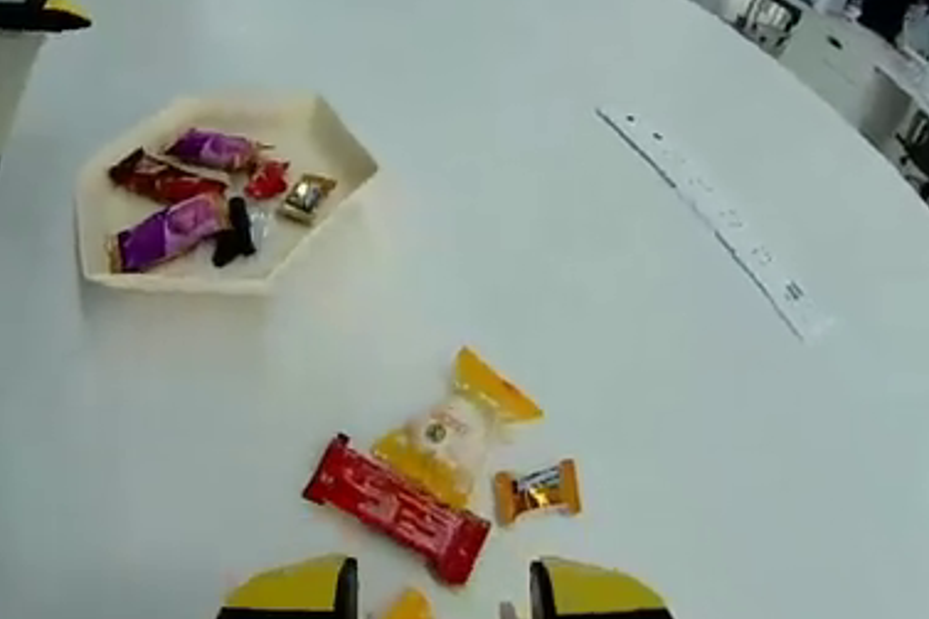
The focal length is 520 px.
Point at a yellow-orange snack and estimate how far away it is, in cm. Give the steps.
Location: (442, 447)
Opposite edges: (414, 481), (501, 377)
Size in the image = sqrt((501 - 414)^2 + (481 - 377)^2) = 136 px
Actual size: about 6.6 cm
Depth = focal length * actual size / size in the image = 520 * 6.6 / 136 = 25.2 cm
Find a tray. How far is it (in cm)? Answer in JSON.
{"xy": [304, 131], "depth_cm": 37.3}
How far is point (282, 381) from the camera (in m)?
0.264
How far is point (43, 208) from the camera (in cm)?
30.9
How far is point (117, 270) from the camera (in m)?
0.273
